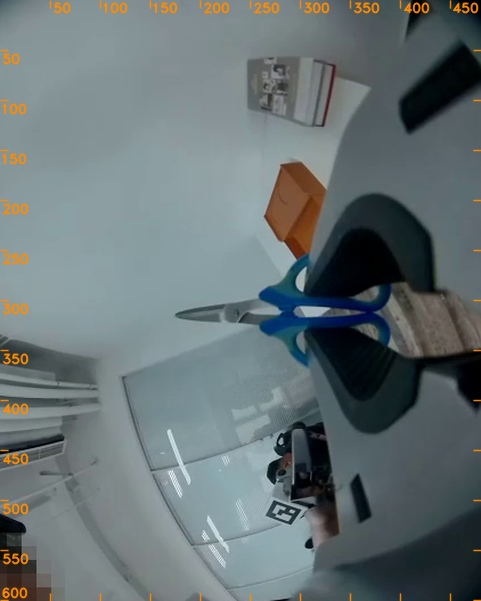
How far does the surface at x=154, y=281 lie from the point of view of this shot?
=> 0.936 meters
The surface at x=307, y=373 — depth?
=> 1.617 meters
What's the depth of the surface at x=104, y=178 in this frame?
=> 0.382 meters
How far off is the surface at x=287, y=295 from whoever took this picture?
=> 0.109 meters
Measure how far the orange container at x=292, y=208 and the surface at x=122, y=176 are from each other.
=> 0.555 meters
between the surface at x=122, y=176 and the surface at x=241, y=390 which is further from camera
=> The surface at x=241, y=390
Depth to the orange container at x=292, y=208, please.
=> 0.507 meters
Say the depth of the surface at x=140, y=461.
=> 1.132 meters
